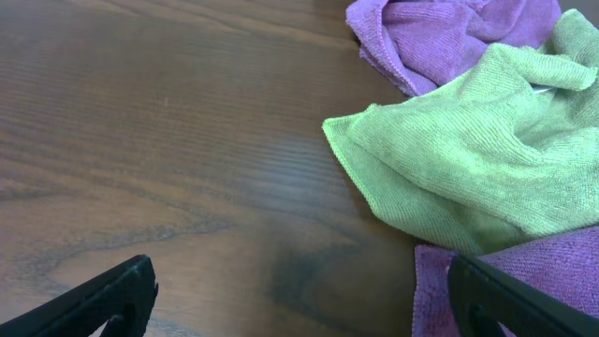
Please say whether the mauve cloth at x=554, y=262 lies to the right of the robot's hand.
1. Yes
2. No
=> 1
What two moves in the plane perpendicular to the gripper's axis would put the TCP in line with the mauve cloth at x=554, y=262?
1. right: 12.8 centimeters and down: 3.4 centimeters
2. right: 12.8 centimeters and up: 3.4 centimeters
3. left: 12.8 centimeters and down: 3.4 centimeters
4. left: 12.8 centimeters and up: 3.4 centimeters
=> 1
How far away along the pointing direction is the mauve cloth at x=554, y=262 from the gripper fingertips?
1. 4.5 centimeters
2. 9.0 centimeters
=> 1
